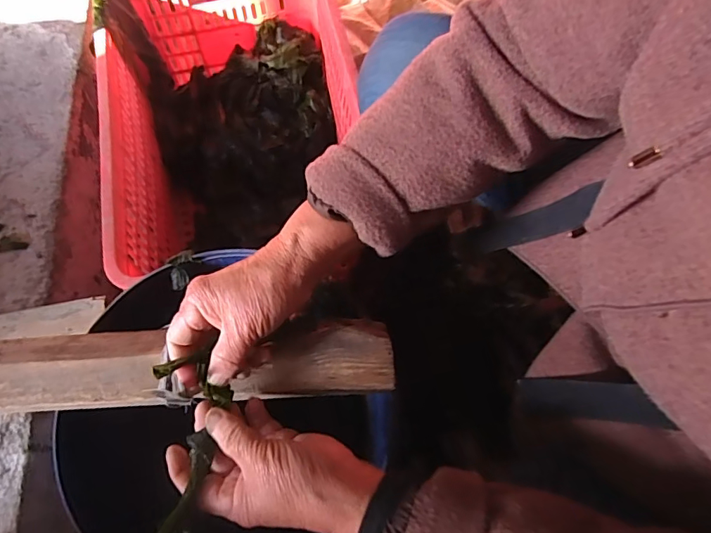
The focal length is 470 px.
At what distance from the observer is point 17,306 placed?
541 mm

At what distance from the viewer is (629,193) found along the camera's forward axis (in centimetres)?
25.7

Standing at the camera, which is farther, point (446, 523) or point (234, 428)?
point (234, 428)

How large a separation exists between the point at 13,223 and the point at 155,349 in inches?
14.71

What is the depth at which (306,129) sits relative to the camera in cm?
74.4

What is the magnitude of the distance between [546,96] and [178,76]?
0.721m

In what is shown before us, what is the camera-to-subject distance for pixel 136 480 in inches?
20.56

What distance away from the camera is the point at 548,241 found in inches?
16.14

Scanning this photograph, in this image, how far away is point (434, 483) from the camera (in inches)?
11.57

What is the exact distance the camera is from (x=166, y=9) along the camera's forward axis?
2.351 feet

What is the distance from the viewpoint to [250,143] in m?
0.761

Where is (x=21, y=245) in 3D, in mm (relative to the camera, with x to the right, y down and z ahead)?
(-429, -28, 566)

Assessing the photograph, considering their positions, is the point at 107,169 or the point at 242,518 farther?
the point at 107,169

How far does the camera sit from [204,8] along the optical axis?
73.4 centimetres

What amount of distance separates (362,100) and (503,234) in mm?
187

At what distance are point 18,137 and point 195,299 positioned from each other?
52.7cm

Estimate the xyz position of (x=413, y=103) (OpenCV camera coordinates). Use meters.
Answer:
(0.038, -0.109, 0.320)

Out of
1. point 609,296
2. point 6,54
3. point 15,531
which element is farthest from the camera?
point 6,54

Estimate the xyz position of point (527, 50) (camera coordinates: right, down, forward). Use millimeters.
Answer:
(104, -133, 302)

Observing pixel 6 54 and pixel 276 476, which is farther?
pixel 6 54

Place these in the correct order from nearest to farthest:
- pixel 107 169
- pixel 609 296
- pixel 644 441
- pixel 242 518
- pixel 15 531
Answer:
1. pixel 609 296
2. pixel 242 518
3. pixel 644 441
4. pixel 15 531
5. pixel 107 169

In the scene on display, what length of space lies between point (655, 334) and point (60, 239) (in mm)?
640

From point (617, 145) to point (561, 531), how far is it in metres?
0.296
